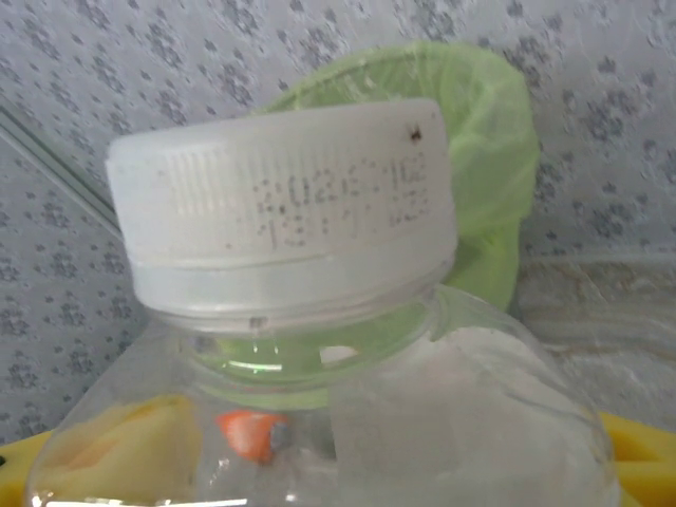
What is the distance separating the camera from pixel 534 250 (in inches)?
19.71

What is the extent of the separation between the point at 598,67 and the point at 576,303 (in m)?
0.229

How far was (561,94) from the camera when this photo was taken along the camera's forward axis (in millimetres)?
352

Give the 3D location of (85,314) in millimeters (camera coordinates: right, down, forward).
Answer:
(-457, 108, 735)

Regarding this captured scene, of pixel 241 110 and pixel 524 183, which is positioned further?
pixel 241 110

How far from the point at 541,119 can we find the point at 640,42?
0.088 meters

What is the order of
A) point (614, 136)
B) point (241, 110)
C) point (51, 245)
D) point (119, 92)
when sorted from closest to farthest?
point (614, 136), point (241, 110), point (119, 92), point (51, 245)

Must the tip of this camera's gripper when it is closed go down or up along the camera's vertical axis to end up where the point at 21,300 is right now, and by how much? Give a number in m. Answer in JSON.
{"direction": "down", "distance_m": 0.039}

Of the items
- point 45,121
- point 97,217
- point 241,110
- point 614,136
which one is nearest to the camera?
point 614,136

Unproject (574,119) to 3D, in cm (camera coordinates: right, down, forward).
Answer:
(21.0, -12.0, 36.5)

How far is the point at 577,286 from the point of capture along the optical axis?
0.438 metres

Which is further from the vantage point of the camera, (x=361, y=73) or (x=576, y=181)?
(x=576, y=181)

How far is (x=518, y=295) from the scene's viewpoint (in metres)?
0.463

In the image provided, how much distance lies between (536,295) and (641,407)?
143 mm

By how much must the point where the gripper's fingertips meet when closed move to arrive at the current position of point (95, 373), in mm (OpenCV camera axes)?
(-445, 182, 651)

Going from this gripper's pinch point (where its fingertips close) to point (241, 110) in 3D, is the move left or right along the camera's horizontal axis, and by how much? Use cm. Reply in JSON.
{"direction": "left", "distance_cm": 11.7}

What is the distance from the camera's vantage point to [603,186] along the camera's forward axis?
40.6 cm

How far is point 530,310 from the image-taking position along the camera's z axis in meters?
0.444

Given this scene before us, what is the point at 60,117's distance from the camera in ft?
2.021

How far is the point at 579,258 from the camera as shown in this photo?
18.13 inches

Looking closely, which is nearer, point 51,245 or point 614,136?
point 614,136

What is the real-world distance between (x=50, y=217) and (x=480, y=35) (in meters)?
0.713

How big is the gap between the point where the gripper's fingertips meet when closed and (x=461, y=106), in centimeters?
24.7

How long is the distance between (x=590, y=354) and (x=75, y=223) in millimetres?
799

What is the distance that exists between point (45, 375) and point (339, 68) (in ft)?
2.238

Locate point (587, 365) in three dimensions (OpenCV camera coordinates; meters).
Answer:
(0.233, 0.105, 0.383)

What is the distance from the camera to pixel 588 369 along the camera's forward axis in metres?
0.380
